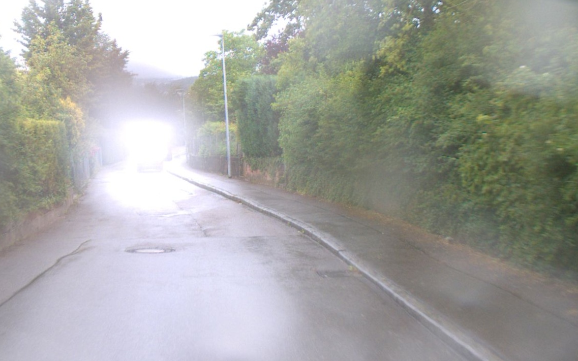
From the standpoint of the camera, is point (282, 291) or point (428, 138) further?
point (428, 138)

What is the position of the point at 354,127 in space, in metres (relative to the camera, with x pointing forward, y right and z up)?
(17.13, 1.35, 1.06)

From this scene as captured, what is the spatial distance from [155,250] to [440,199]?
14.4ft

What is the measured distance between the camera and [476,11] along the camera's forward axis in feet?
39.1

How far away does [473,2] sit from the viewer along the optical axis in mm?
10082

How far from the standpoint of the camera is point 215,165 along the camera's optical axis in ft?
143

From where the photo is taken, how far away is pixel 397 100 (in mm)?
13734

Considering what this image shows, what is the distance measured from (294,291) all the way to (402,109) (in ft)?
14.3

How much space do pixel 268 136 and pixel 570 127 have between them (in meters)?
20.2

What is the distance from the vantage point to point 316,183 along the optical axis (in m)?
21.4

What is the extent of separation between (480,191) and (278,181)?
650 inches

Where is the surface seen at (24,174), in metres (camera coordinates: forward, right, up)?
(13.70, -4.49, 0.09)

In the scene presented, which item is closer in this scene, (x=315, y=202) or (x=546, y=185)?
(x=546, y=185)

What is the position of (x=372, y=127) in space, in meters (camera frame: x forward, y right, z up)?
(14.96, 1.51, 0.92)

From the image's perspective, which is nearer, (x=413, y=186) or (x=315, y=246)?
(x=315, y=246)

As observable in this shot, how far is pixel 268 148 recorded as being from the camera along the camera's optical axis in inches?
1087

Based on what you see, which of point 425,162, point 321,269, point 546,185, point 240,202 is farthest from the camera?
point 240,202

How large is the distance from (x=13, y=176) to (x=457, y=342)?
934cm

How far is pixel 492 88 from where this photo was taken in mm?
9907

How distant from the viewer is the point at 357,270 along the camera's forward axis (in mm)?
10301

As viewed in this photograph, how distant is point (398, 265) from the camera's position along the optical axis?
33.7 feet

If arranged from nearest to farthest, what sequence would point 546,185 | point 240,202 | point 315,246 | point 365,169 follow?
point 546,185
point 315,246
point 365,169
point 240,202

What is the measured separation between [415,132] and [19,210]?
6111mm
